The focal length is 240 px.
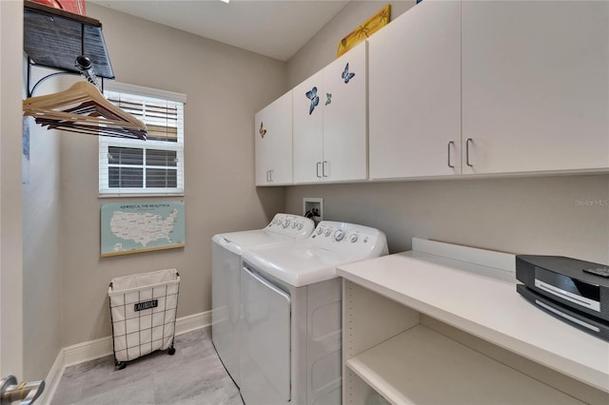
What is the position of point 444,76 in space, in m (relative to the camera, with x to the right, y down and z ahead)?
(0.59, -0.53, 1.01)

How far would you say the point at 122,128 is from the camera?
4.86 feet

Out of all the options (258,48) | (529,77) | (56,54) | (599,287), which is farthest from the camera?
(258,48)

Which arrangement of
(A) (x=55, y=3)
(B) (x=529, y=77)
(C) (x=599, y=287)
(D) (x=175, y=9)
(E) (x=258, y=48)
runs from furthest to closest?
(E) (x=258, y=48)
(D) (x=175, y=9)
(A) (x=55, y=3)
(B) (x=529, y=77)
(C) (x=599, y=287)

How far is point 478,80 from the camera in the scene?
2.99ft

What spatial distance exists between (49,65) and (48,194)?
0.81 m

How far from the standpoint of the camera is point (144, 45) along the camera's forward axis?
6.95ft

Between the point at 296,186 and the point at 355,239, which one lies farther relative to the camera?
the point at 296,186

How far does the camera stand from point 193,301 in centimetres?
238

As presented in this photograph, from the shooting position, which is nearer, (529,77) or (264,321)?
(529,77)

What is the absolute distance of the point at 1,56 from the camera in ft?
1.59

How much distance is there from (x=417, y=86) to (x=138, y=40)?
93.5 inches

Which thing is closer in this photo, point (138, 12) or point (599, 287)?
point (599, 287)

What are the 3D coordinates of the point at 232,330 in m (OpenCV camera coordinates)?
(-0.51, 0.91, 1.70)

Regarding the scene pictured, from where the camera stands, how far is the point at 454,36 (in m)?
0.97

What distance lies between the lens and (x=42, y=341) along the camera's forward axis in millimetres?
1511

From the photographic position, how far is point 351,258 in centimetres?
135

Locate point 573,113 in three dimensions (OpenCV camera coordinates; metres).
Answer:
(0.80, -0.26, 0.71)

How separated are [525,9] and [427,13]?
38 cm

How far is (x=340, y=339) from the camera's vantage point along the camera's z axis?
3.85 ft

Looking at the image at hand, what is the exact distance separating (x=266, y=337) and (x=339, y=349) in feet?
1.25

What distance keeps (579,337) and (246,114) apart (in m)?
2.75

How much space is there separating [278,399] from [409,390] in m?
0.63
